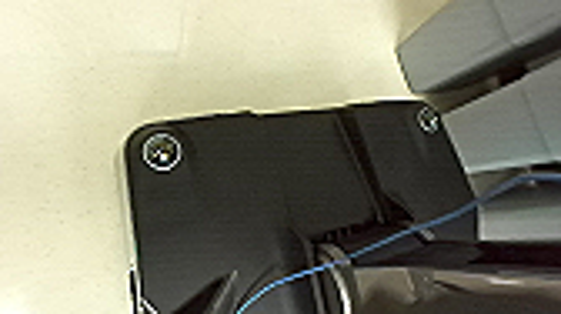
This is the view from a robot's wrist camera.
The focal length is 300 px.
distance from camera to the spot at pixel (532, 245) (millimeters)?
About 304 mm.
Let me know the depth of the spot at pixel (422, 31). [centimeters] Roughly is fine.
Estimated at 99 cm.
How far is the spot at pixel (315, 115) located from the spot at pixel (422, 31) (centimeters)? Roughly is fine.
Around 63 cm.
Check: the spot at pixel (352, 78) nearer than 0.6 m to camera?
No.
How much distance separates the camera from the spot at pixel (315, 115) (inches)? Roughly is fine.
The camera is 24 in from the spot at pixel (315, 115).
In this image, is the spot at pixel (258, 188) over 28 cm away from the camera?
Yes.
